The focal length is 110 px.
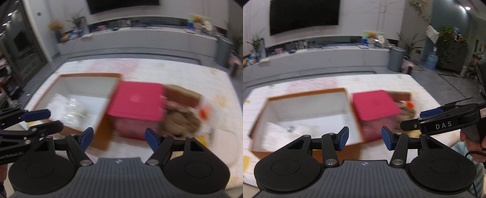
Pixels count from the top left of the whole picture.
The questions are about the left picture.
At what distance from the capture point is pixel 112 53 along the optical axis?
160.9 centimetres

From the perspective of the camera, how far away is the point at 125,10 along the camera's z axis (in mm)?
1335

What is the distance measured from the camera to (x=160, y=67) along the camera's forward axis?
0.511 m

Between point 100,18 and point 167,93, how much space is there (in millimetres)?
1967

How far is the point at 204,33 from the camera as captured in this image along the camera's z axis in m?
1.058

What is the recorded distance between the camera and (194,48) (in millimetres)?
1224

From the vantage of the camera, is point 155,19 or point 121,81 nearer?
point 121,81

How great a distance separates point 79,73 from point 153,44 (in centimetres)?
144.7

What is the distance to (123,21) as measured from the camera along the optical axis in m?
1.486

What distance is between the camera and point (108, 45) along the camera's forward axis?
5.645 ft

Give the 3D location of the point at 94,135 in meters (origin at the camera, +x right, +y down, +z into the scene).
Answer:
(-0.056, 0.071, 0.235)

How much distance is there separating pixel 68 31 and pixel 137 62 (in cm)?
220.3

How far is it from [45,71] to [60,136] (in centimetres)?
205.5

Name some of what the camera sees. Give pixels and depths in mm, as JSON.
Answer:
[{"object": "orange-brown open box", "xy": [85, 74], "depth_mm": 391}, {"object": "pale patterned mat", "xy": [174, 71], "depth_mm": 475}, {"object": "pink box", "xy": [136, 99], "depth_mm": 258}, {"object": "reddish-brown box", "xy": [182, 97], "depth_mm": 269}]

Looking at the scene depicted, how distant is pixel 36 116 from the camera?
0.153 m

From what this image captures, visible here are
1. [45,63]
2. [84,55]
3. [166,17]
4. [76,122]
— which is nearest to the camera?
[76,122]

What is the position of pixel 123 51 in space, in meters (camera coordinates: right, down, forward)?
(0.052, -0.769, 1.595)

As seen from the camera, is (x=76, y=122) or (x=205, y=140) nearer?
(x=205, y=140)
